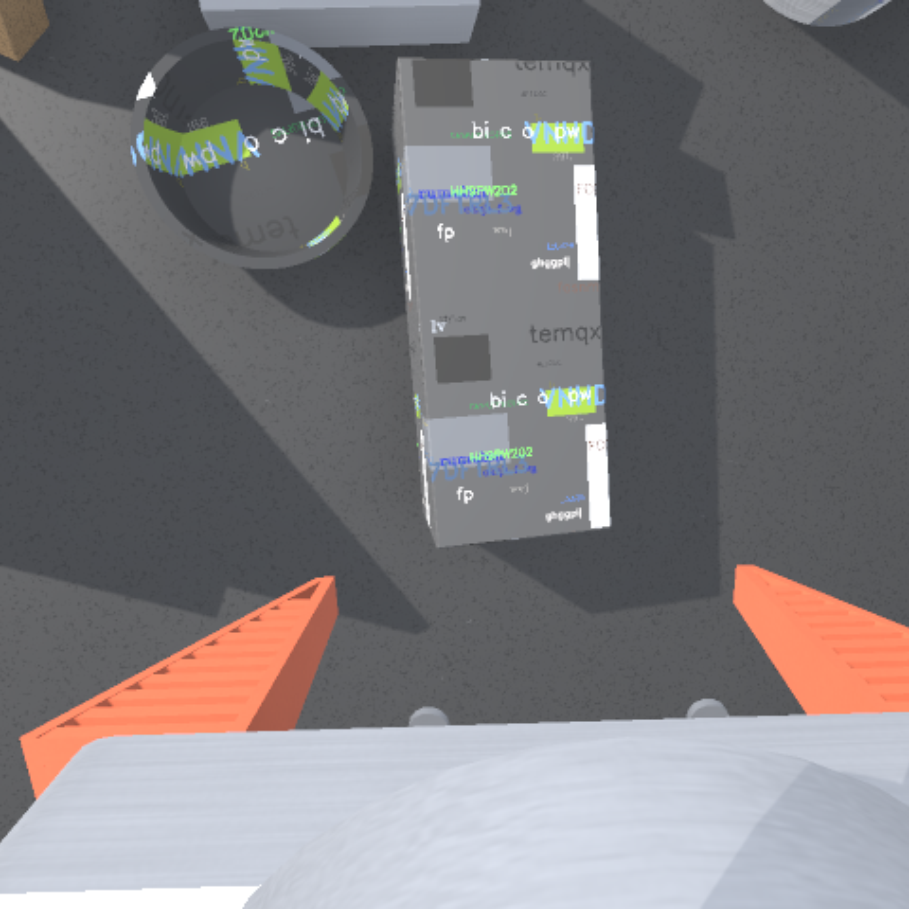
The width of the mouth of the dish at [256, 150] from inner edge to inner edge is 8.9 cm.
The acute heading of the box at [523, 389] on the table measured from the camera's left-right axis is 86°.
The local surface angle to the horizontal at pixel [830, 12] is 88°.
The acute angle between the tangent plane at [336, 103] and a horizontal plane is 73°.
